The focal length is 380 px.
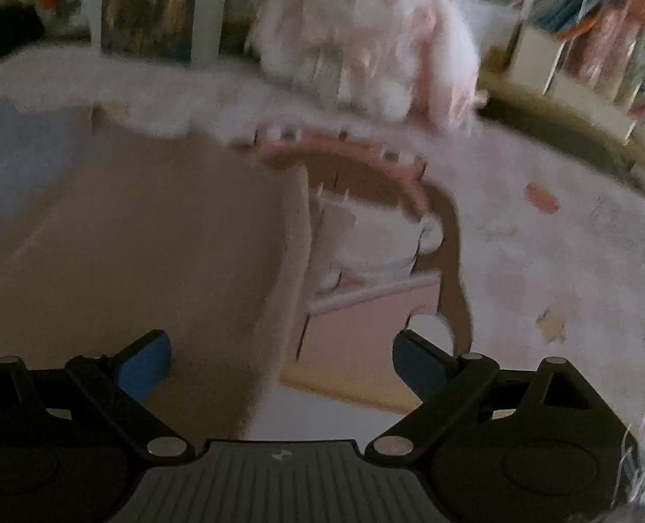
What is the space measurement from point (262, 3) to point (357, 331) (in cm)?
33.6

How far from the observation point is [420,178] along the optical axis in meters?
0.296

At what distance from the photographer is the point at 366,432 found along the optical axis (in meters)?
0.170

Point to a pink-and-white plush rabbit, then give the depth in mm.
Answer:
[374, 34], 283 mm

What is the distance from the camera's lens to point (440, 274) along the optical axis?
23.7 centimetres

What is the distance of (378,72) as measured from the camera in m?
0.305

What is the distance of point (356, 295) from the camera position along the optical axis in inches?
8.60

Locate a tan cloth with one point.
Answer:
(127, 250)

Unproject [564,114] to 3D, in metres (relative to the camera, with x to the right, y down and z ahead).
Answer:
(0.289, -0.165, 0.363)

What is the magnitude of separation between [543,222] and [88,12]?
603mm

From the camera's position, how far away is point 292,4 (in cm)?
30.6

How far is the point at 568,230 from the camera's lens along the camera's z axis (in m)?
0.288

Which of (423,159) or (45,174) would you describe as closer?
(45,174)

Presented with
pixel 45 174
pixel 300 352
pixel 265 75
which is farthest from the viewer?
pixel 265 75

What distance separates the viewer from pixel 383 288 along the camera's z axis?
0.735 ft

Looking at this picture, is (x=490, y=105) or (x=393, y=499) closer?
(x=393, y=499)

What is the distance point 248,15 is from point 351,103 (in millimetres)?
190

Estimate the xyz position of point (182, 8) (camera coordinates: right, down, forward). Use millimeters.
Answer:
(-143, -270, 326)

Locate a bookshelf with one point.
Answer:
(601, 18)
